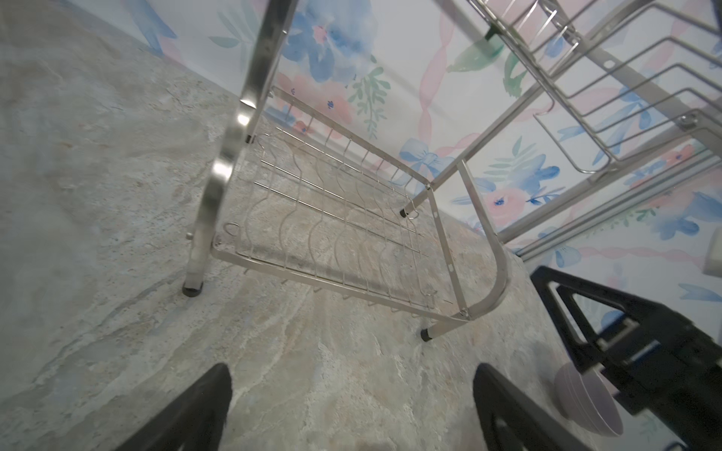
- What's the z-distance of the spot at (371, 36) from the camera? No need to be exact. Answer in a sentence.
- Along the camera's viewing axis, the spot at (371, 36) is 0.39 m out.
- Is the spot at (146, 40) nearer the camera than the spot at (636, 304), or is it the reverse? Answer in a sentence.
- When the spot at (146, 40) and the spot at (636, 304) are compared by distance to the camera, the closer is the spot at (636, 304).
- What's the camera depth reading for the spot at (110, 389)? No need to be exact. Answer in a sentence.
- The spot at (110, 389) is at a depth of 0.18 m.
- how far away is the spot at (146, 40) from the spot at (636, 304)
No need to be exact. Answer in a sentence.
- The distance of the spot at (636, 304) from the spot at (146, 40) is about 0.63 m.
- What's the distance from my viewpoint to the spot at (617, 203)? No need to be exact. Answer in a sentence.
- The spot at (617, 203) appears at a camera distance of 0.66 m.
- does the camera sit more than 1 m from the spot at (365, 225)
- No
